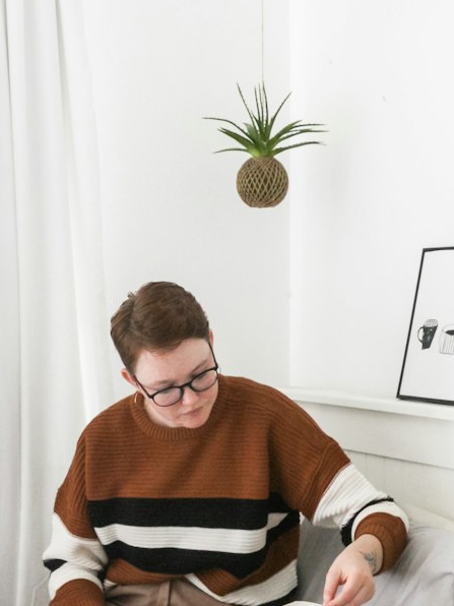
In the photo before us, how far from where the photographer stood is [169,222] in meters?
2.70

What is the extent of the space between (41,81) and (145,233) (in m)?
0.45

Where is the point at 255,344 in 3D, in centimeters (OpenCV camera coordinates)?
(7, 10, 283)

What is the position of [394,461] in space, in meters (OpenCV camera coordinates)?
(0.35, 0.33, 2.32)

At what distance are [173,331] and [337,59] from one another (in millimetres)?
1066

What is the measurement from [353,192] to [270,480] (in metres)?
0.84

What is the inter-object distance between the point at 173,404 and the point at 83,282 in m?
0.58

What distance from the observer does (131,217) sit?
2.66 metres

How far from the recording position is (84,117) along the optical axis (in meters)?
2.48

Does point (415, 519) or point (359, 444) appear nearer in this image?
point (415, 519)

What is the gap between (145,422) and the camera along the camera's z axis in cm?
209

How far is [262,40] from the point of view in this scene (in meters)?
2.83

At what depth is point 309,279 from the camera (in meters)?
2.81

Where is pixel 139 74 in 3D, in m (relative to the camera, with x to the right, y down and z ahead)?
(-0.21, -0.54, 2.67)

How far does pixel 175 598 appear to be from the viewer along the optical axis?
6.66 ft

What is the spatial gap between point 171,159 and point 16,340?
0.61 m

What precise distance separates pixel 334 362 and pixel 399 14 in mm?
825

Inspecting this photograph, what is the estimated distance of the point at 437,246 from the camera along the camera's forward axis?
2.36 metres

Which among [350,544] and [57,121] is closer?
[350,544]

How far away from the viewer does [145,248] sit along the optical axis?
2.67 m

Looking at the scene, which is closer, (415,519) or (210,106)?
(415,519)
